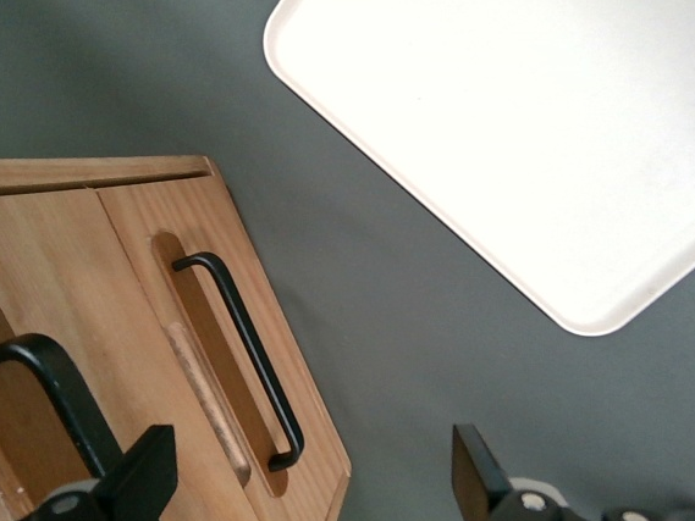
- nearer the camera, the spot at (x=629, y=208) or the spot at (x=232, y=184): spot at (x=629, y=208)
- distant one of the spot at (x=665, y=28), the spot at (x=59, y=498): spot at (x=665, y=28)
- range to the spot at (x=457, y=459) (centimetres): 12.9
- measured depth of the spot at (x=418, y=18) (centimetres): 37.5
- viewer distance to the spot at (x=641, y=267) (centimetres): 38.1
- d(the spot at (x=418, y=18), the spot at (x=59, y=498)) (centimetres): 38.7
